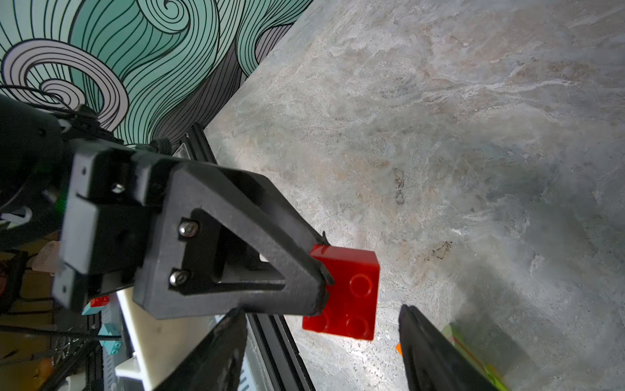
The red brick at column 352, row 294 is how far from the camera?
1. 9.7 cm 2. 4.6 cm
1
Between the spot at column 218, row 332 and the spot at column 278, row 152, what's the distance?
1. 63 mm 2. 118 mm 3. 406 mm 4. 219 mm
3
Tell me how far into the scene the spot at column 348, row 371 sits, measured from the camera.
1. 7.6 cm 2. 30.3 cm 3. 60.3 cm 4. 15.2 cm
2
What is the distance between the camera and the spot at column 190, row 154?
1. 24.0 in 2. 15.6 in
1
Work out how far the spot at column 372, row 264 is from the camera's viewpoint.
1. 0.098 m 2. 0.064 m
1
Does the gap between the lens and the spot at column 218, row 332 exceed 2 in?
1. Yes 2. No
1
